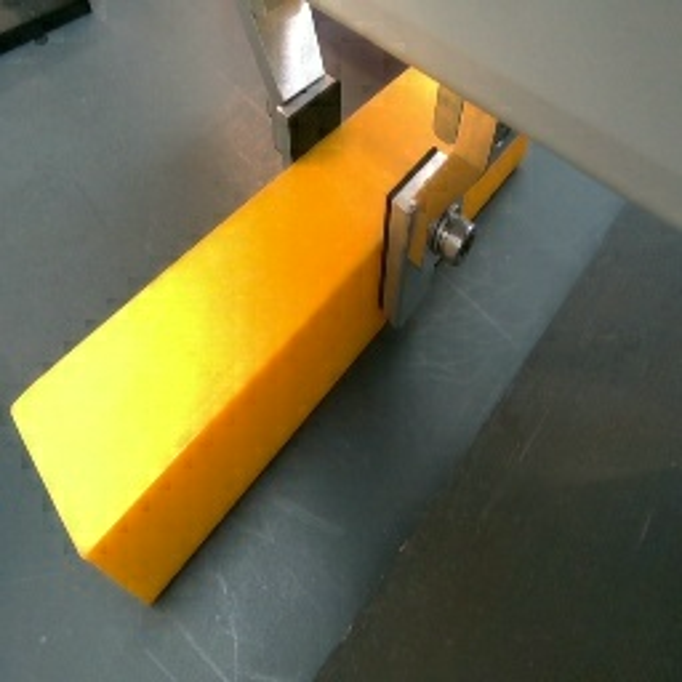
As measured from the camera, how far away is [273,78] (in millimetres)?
127

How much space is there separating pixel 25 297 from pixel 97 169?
2.16 inches

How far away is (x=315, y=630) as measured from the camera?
0.364 feet

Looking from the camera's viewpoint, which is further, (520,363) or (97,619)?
(520,363)

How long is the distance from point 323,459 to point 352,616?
0.035m

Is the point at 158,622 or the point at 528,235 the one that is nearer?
the point at 158,622

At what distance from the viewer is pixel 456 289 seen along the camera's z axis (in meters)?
0.161

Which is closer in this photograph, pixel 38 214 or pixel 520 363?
pixel 520 363

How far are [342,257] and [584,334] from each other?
8.1 cm

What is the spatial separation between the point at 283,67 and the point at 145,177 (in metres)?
0.088

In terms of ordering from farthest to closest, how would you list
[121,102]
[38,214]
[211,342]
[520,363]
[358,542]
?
1. [121,102]
2. [38,214]
3. [520,363]
4. [358,542]
5. [211,342]

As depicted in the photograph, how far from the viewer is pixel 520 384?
0.430 feet

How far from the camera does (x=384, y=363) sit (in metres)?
0.146

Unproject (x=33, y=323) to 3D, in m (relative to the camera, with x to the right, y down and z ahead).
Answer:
(-0.108, -0.005, 0.149)

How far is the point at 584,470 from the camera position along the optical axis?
0.315 ft

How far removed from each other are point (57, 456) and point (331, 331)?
0.066 metres

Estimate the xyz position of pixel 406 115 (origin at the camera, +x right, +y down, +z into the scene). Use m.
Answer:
(0.024, -0.056, 0.137)

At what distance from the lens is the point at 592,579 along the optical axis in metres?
0.079

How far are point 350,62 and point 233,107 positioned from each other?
0.068m

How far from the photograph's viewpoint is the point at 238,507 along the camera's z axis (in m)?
0.124

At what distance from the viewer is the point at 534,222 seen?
179mm

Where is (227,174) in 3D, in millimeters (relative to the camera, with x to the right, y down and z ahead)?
(-47, -55, 184)

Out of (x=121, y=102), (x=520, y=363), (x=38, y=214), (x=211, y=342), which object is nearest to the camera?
(x=211, y=342)
